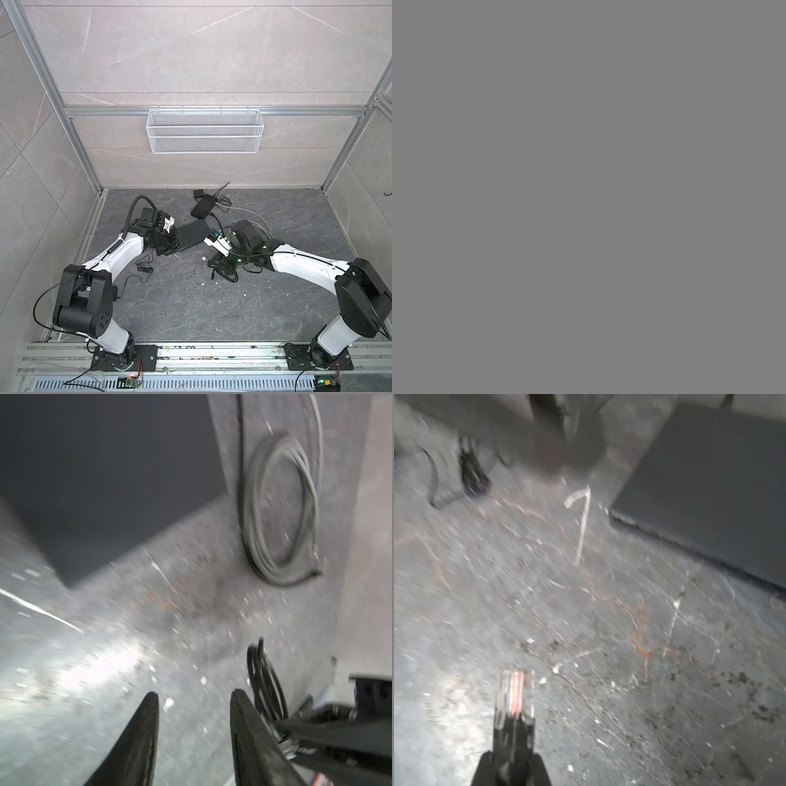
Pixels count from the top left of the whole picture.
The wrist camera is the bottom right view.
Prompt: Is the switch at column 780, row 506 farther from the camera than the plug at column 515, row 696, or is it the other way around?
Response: the switch

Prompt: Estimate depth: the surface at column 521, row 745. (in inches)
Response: around 3.1 inches

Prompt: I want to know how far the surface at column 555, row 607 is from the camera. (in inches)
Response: around 8.8 inches

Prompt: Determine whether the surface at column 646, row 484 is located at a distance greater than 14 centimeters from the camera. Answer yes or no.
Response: yes

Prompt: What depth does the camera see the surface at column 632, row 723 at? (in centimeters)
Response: around 19.1 centimeters

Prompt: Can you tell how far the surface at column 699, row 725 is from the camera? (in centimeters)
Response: around 19.0 centimeters

